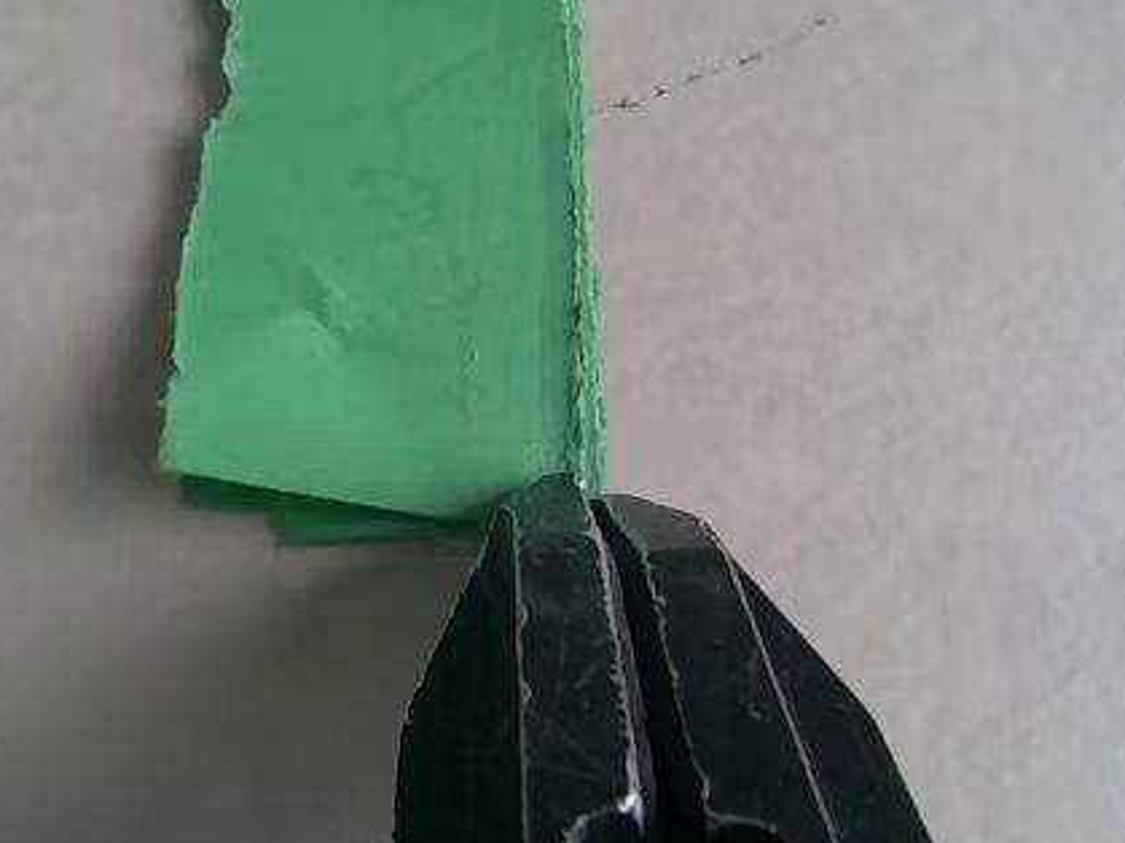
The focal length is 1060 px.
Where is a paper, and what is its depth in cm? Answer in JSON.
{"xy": [387, 347], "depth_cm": 10.9}
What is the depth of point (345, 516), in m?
0.105
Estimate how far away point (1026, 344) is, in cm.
11.8
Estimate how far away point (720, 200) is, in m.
0.120
